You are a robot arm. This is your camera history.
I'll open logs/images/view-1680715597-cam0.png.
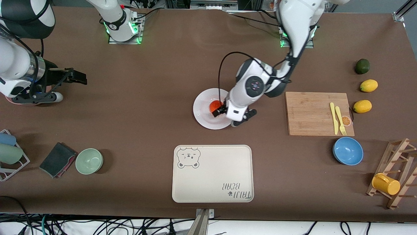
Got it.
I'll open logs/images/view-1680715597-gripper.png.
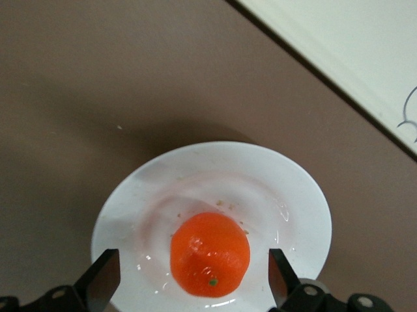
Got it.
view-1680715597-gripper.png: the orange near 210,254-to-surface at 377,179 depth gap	7.7 centimeters
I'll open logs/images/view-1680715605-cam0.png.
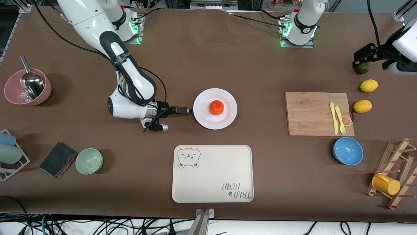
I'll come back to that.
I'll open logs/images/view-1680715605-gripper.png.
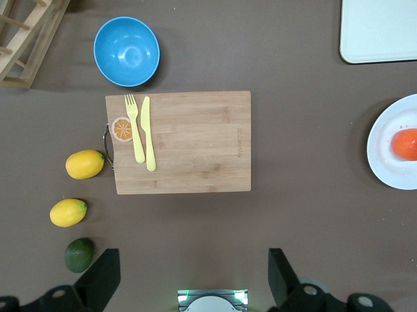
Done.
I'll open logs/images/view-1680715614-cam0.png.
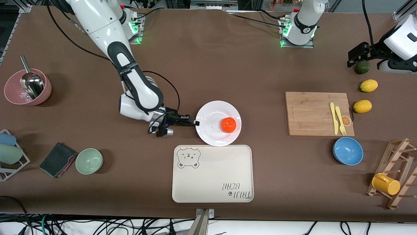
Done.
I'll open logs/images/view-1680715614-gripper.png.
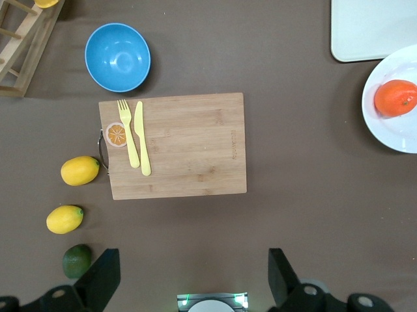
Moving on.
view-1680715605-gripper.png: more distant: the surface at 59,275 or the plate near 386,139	the surface at 59,275
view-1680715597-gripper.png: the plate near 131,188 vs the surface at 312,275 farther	the surface at 312,275
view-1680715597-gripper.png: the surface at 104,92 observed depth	20.6 centimeters
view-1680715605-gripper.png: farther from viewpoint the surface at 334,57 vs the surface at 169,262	the surface at 169,262
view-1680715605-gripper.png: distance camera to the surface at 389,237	65.6 centimeters
